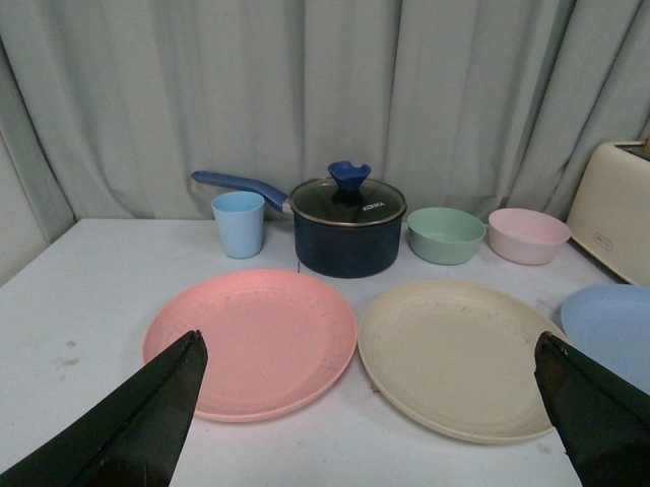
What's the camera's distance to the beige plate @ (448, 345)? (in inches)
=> The camera is 17.9in from the beige plate @ (448, 345).
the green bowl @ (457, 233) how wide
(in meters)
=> I'd say 0.111m.
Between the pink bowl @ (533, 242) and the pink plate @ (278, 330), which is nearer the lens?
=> That's the pink plate.
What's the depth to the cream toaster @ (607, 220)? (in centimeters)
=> Close to 59.5cm.
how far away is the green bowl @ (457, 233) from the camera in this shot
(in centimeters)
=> The depth is 66.2cm.
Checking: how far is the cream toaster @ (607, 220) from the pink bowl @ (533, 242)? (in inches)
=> Somewhere around 4.7in.
